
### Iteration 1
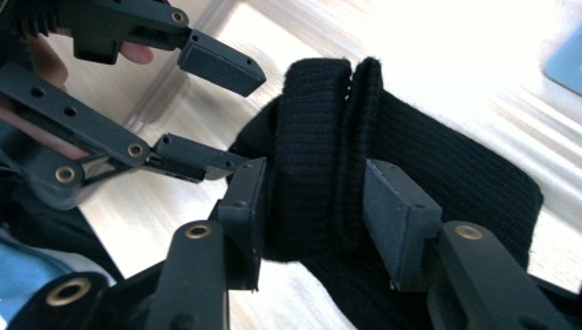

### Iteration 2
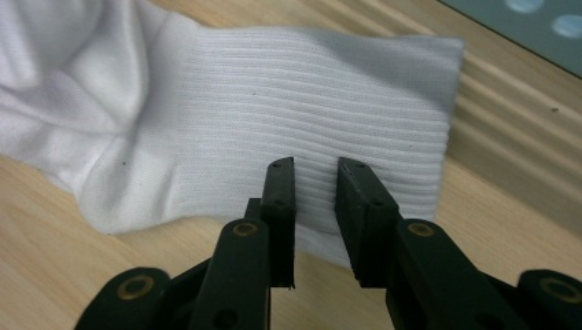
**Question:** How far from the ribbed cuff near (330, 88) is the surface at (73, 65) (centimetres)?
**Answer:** 9.8 cm

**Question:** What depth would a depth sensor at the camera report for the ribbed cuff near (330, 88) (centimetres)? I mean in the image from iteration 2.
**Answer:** 9.3 cm

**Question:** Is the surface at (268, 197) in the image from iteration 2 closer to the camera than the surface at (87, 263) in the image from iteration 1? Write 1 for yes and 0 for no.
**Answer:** 1

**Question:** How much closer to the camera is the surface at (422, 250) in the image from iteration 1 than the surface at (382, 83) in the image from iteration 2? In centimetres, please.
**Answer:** 2.2 cm

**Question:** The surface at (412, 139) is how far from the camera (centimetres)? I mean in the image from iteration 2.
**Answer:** 9.1 cm

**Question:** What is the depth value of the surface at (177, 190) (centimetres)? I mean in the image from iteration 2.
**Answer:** 10.8 cm

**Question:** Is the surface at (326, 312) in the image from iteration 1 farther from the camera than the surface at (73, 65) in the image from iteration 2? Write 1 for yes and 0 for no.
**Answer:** 1

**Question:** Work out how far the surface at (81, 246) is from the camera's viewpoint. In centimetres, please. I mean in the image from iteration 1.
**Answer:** 23.5 cm

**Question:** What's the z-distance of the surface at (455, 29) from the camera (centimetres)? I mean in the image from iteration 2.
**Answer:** 10.8 cm

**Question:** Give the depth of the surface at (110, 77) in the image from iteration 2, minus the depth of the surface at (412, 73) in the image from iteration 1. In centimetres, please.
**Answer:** -4.2 cm

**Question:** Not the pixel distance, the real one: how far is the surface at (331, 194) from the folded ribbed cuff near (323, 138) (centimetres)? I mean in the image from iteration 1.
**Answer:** 1.8 cm

